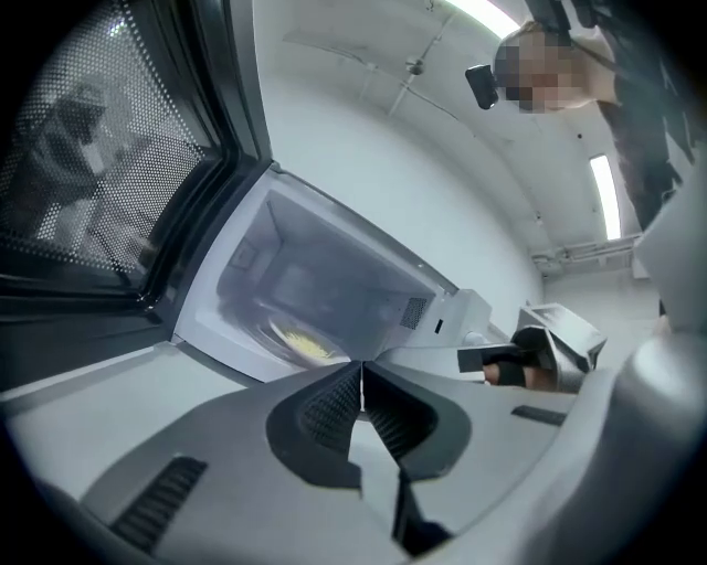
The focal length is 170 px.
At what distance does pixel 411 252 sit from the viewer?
23.0 cm

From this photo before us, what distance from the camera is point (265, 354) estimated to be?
174 mm

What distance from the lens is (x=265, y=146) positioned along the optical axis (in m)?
0.13

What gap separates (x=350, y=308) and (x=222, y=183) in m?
0.40

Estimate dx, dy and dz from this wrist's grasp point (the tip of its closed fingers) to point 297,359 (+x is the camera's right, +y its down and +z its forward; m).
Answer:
(-0.080, 0.042, 0.079)

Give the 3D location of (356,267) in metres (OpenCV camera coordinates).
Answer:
(0.001, -0.038, 0.423)

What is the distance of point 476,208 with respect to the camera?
1616mm

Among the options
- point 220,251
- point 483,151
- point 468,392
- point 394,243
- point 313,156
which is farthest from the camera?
point 483,151

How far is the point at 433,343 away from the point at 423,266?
0.408 ft

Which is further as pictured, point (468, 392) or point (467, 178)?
point (467, 178)

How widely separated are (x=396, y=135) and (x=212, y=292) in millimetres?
1893

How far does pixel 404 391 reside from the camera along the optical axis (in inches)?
2.67

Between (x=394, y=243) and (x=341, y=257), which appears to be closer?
(x=394, y=243)

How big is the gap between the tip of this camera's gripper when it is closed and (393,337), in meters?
0.20

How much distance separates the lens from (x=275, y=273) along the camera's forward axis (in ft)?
1.34

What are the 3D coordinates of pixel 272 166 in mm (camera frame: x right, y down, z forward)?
(-100, -140, 164)

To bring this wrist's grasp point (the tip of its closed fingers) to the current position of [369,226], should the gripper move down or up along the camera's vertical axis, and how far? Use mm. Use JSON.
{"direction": "up", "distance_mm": 126}

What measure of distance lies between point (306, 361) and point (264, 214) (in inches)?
8.03

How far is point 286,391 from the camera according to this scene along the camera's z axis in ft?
0.22

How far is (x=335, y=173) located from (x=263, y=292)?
1034 millimetres

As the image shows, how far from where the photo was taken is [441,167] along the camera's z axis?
1.47 metres

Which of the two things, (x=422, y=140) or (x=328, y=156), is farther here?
(x=422, y=140)

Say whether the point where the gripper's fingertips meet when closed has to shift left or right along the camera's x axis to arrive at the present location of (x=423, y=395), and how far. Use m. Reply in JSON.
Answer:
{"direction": "right", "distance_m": 0.022}

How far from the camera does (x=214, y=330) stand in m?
0.15

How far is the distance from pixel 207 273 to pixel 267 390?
0.521ft

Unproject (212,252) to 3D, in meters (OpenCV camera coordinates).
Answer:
(-0.154, -0.033, 0.146)

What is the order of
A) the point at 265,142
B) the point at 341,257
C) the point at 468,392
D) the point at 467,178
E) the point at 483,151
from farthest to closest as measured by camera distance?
the point at 467,178, the point at 483,151, the point at 341,257, the point at 265,142, the point at 468,392
